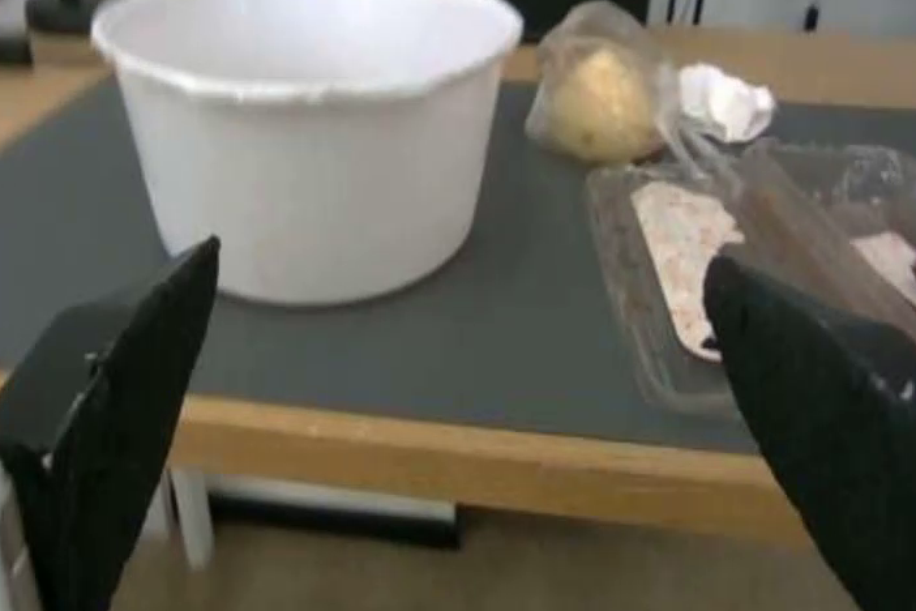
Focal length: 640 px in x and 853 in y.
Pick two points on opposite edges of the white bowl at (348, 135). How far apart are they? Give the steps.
Physical size: about 17.4 cm
Opposite edges: (133, 135), (488, 135)
Size in pixels = 488 - 133 = 355 px
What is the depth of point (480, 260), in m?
0.352
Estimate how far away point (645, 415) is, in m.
0.267
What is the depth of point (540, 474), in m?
0.254
